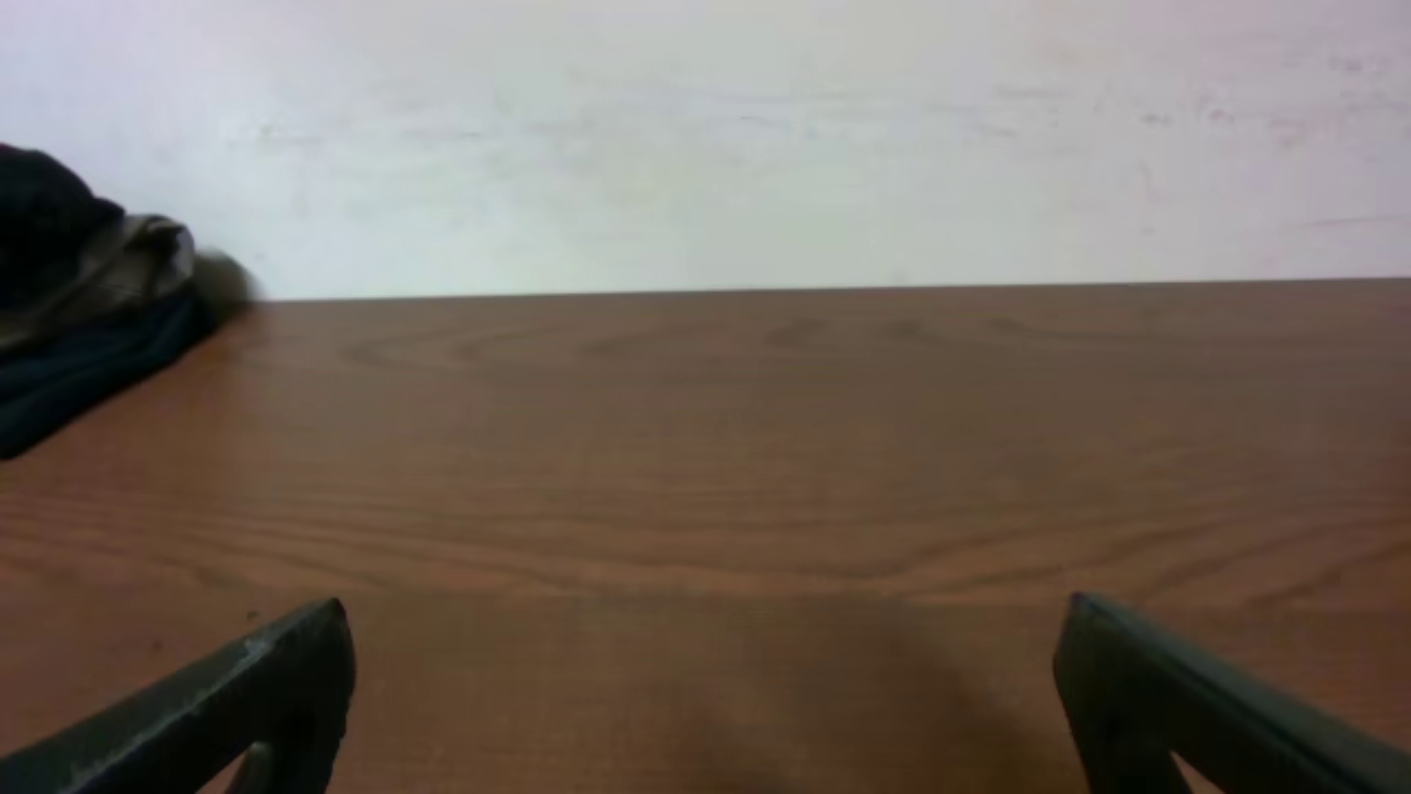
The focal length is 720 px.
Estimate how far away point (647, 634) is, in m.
0.31
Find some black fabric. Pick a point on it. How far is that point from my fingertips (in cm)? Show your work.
Where the fingertips would meet: at (697, 656), depth ≈ 9.5 cm
Black fabric: at (71, 371), depth ≈ 49.4 cm
Forward = object depth − fingertip depth = 49.4 − 9.5 = 39.9 cm
Right of the fingertips ≈ -43.7 cm
Down from the fingertips ≈ -5.0 cm
Total distance = √(forward² + right² + down²) = √(39.9² + (-43.7)² + (-5.0)²) = 59.4 cm
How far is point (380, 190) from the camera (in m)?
0.60
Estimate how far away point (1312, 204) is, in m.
0.54
